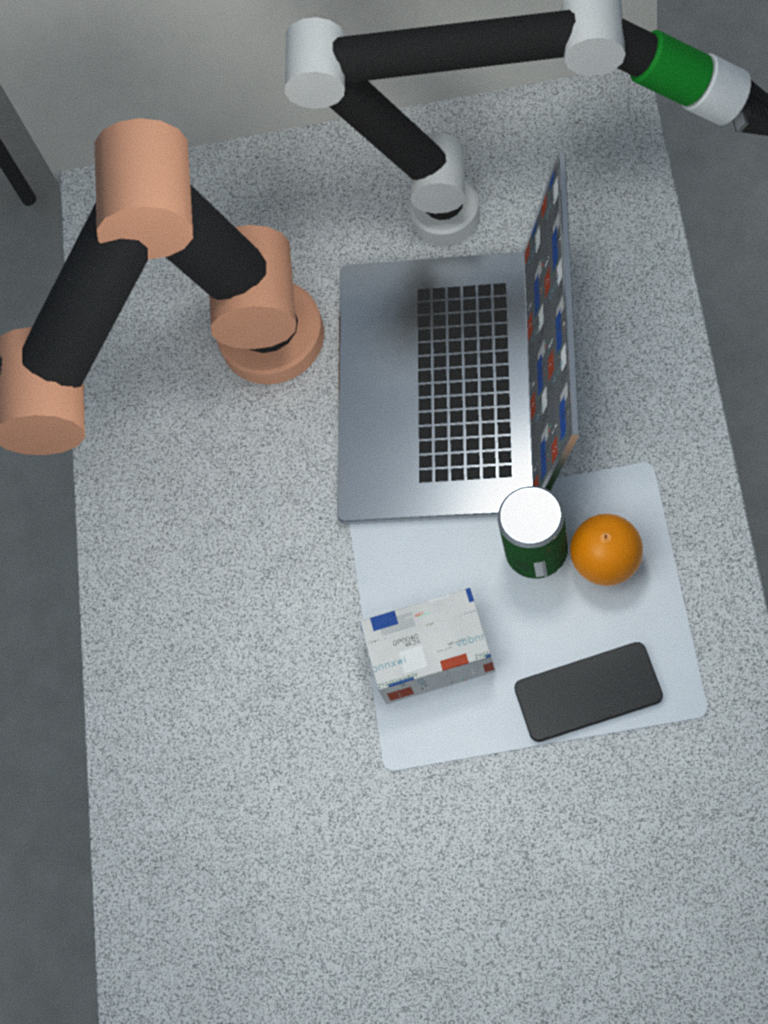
Checking: how far is the laptop at (457, 376) from my camera right now?
(A) 2.0 metres (B) 3.3 metres
A
Can you tell how far the box at (427, 646) is from the camera?
(A) 1.9 metres (B) 2.9 metres
A
Determine the distance from the laptop at (457, 376) to the spot at pixel (658, 682).
(A) 0.5 metres (B) 0.8 metres
A
